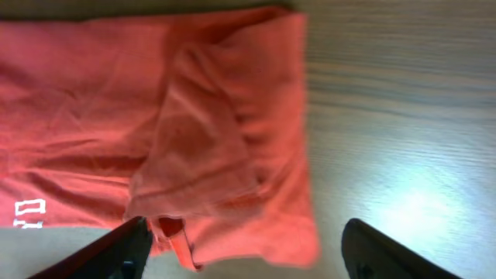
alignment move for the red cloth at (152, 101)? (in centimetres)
Just 7.0 cm left and 1.9 cm up.
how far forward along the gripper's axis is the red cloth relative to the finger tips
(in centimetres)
10.8 cm along the approach axis.
